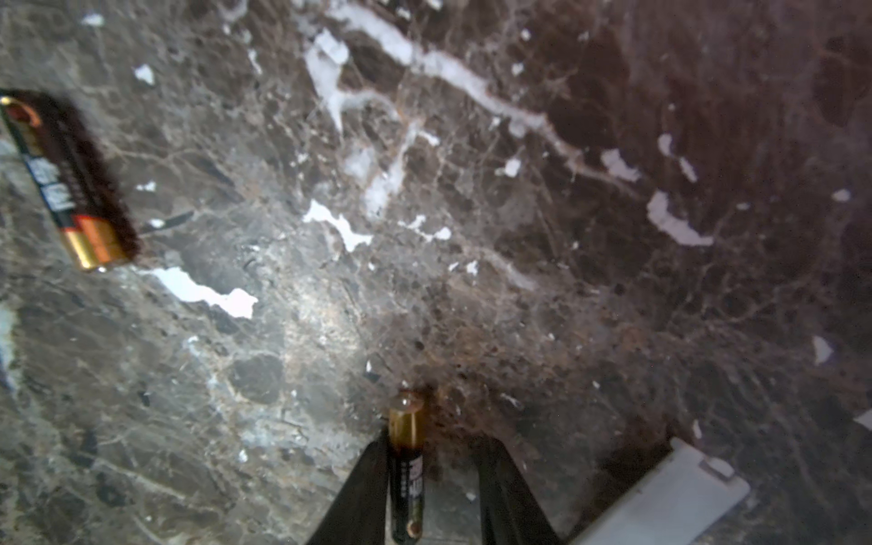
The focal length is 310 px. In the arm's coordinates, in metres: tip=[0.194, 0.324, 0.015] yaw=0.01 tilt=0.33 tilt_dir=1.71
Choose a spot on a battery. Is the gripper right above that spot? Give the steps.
Battery: pixel (407, 405)
Where the gripper would land: (429, 457)
Offset right in the image ≈ -0.006 m
Offset up in the image ≈ 0.017 m
Image right, in the arm's axes = (cos(yaw), sin(yaw)) = (cos(0.01), sin(0.01)) = (1.000, 0.010)
Image up, in the arm's axes = (-sin(yaw), cos(yaw)) = (-0.010, 1.000)
Move = offset right * image right + offset up * image up = -0.006 * (1.000, 0.010) + 0.017 * (-0.010, 1.000) = (-0.006, 0.017) m
New position = tip + move = (0.194, 0.324) + (-0.006, 0.017) = (0.188, 0.341) m
Length of the move = sqrt((-0.006)^2 + 0.017^2) = 0.018 m
Lined up (within 0.02 m)? 0.018 < 0.02, so yes
